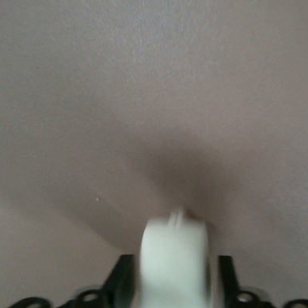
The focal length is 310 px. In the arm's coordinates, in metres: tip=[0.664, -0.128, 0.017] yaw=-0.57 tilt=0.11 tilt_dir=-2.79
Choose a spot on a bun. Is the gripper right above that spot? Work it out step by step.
Bun: pixel (173, 259)
Spot straight below the gripper: (174, 284)
Error right in the picture ≈ 0.003 m
Error up in the picture ≈ 0.023 m
Picture right, in the arm's axes = (cos(yaw), sin(yaw)) = (cos(-0.57), sin(-0.57)) = (0.842, -0.540)
Picture up, in the arm's axes = (-sin(yaw), cos(yaw)) = (0.540, 0.842)
Move = error right × picture right + error up × picture up = 0.003 × (0.842, -0.540) + 0.023 × (0.540, 0.842) = (0.015, 0.018) m
Goal = tip + move = (0.664, -0.128) + (0.015, 0.018) = (0.679, -0.110) m
Length of the move = √(0.015² + 0.018²) = 0.023 m
Lined up (within 0.02 m)? 0.023 ≥ 0.02, so no
